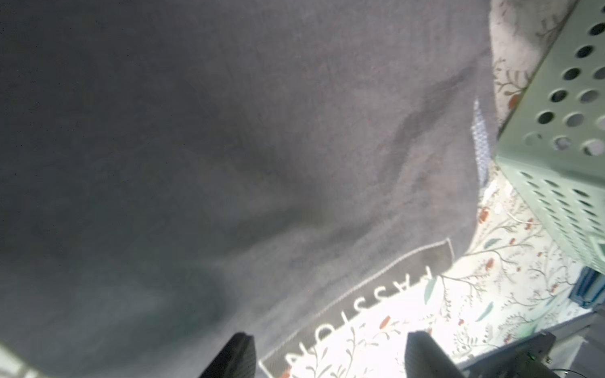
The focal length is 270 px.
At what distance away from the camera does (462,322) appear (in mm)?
232

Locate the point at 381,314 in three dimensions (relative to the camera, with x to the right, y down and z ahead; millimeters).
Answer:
(54, 80, 179)

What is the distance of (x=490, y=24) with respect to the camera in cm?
14.0

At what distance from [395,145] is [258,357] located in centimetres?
10.9

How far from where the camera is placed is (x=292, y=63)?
94mm

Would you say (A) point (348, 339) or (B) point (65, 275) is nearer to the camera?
(B) point (65, 275)

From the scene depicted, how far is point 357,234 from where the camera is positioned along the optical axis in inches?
4.90

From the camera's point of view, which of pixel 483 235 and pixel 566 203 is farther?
pixel 483 235

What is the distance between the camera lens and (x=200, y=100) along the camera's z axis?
0.09 m

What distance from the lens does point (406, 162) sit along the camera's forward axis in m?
0.12

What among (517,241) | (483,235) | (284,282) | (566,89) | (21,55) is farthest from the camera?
(517,241)

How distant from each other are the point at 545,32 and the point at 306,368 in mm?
253

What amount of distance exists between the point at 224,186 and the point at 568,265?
41.9 cm

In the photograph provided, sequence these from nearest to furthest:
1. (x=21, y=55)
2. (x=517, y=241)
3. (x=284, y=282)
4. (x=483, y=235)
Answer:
(x=21, y=55) → (x=284, y=282) → (x=483, y=235) → (x=517, y=241)

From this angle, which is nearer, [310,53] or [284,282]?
[310,53]

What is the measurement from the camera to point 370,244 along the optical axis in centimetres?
12.6

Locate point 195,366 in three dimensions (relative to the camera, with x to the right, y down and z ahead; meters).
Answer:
(-0.043, 0.068, 0.114)

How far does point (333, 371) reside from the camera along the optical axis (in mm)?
177

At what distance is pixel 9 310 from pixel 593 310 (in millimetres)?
721

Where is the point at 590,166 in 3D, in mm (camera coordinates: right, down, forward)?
(144, -11, 122)

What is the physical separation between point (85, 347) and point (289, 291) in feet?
0.24

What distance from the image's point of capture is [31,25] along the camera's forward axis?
0.243ft

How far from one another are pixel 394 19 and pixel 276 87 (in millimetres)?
50
